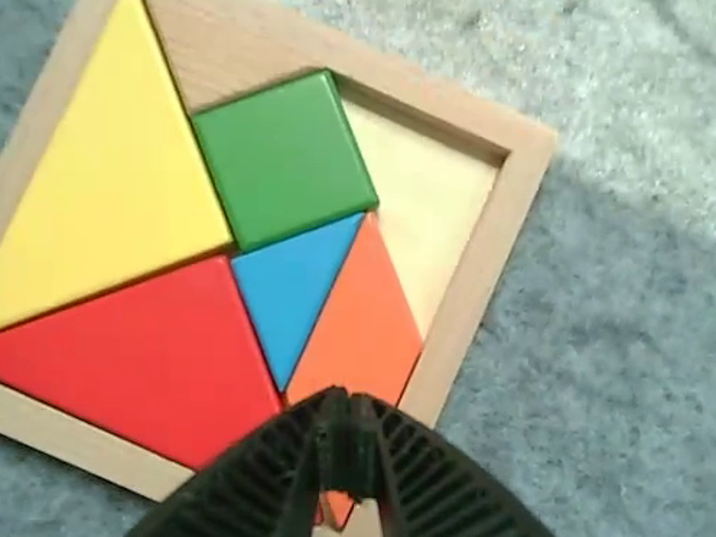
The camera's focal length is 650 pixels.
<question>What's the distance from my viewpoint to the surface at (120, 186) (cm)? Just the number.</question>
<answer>15.8</answer>
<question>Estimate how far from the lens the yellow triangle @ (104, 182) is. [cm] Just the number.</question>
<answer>15.9</answer>
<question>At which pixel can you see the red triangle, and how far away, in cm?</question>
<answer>(133, 361), 15.6 centimeters</answer>
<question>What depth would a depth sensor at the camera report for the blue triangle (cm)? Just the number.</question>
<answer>15.6</answer>
